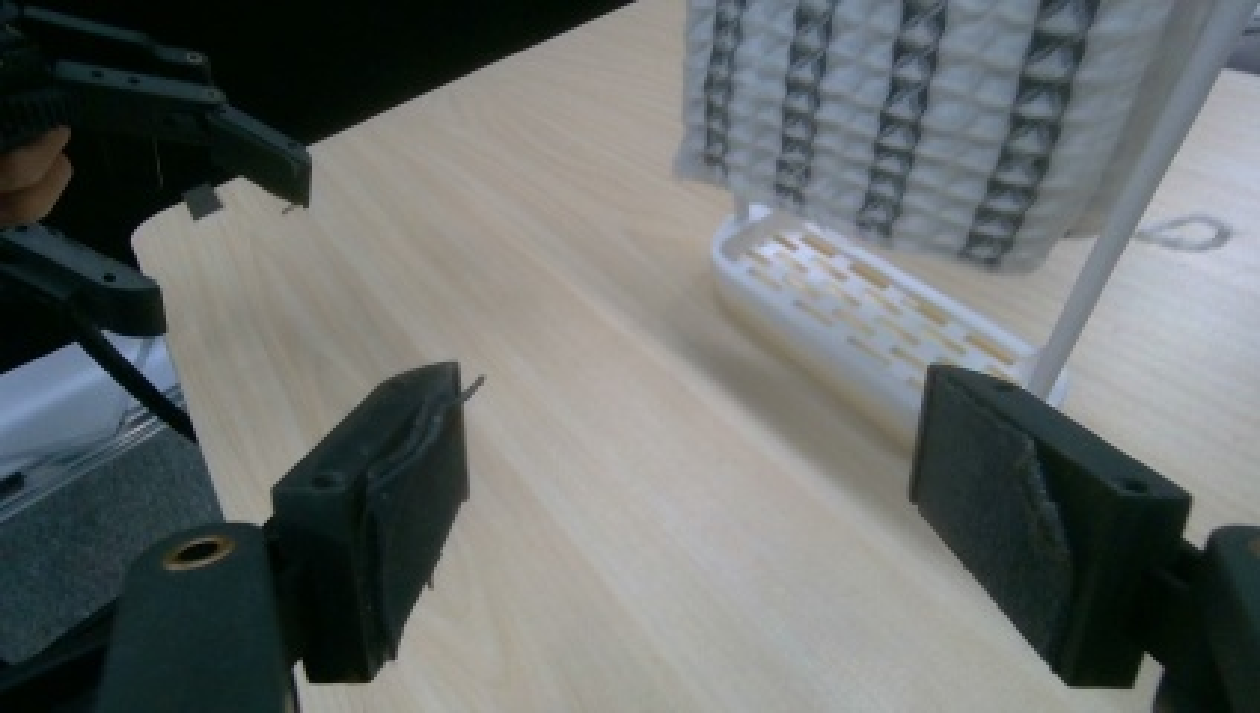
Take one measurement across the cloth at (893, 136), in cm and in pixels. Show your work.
Real size ≈ 14.6 cm
Opposite edges: (682, 136), (1142, 136)
Apparent size = 1142 - 682 = 460 px
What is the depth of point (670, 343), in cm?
30.7
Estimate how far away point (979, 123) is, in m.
0.177
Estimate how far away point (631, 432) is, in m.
0.276
